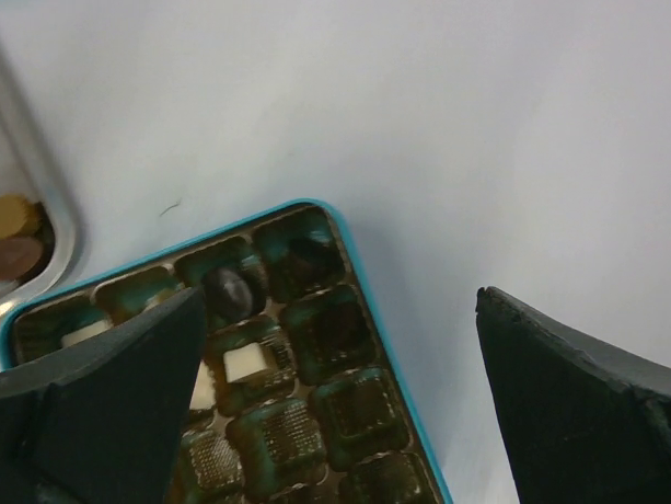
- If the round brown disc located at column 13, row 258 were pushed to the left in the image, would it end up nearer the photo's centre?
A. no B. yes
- A
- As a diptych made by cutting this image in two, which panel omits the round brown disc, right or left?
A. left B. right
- B
